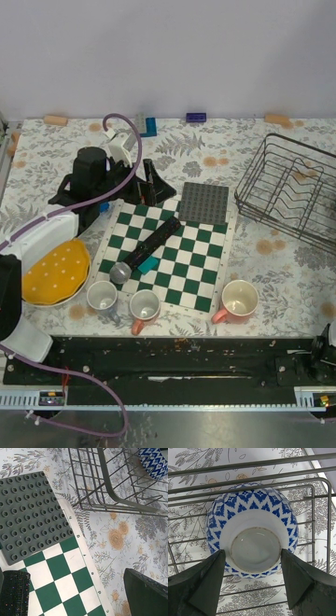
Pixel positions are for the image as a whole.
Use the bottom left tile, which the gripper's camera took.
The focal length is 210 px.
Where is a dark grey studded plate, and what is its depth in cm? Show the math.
Pixel: (23, 512)
Opposite edges: (6, 478), (41, 550)
Size in the image = √((41 - 6)² + (550 - 478)²) = 80 px
Real size ≈ 12.4 cm
Depth = focal length · real size / size in the image = 210 · 12.4 / 80 = 32.5 cm
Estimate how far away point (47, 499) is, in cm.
35.4
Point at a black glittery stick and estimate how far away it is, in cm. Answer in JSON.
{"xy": [12, 612], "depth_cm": 25.5}
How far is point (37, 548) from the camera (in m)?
0.325
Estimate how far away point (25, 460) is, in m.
0.366
